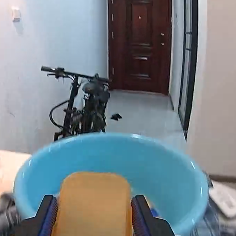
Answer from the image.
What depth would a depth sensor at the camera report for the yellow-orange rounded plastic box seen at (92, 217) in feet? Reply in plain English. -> Along the camera's viewing axis, the yellow-orange rounded plastic box seen at (92, 217) is 0.3 feet out.
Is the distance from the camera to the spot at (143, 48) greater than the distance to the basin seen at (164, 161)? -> Yes
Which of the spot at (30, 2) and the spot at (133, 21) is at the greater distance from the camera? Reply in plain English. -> Of the two, the spot at (30, 2) and the spot at (133, 21), the farther is the spot at (133, 21).
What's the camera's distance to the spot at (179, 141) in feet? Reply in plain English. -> The spot at (179, 141) appears at a camera distance of 7.7 feet.
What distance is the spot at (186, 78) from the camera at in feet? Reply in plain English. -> The estimated depth of the spot at (186, 78) from the camera is 8.9 feet.
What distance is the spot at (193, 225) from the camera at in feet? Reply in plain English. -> The camera is separated from the spot at (193, 225) by 0.7 feet.
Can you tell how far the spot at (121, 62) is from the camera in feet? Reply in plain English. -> By my estimate, the spot at (121, 62) is 13.1 feet from the camera.
